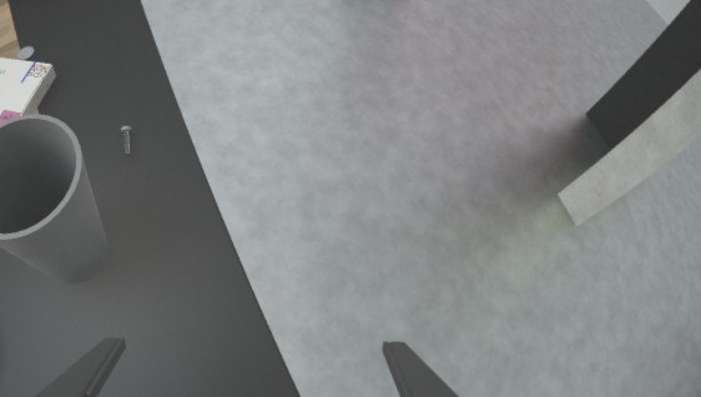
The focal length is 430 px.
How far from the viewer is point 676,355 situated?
1289 millimetres

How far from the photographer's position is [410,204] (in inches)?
48.32

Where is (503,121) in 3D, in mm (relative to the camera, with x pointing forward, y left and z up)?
(1521, -571, 282)

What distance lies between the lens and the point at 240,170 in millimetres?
1123

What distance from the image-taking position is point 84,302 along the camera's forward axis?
0.252 meters

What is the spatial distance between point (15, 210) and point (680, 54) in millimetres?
1886

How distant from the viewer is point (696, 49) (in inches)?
46.45

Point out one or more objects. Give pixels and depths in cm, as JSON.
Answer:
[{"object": "bolt", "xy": [126, 137], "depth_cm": 31.2}, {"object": "cup", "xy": [28, 191], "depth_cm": 22.3}, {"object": "coin", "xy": [25, 53], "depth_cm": 32.6}]

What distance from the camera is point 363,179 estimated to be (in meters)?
1.221

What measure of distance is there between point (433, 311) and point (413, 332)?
0.084 m

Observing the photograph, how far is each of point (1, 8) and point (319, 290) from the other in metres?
0.883

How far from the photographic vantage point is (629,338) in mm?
1248

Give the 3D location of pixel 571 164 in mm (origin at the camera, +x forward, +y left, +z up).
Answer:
(1539, -871, 135)

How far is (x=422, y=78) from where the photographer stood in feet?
4.923

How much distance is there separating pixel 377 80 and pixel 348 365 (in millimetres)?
921
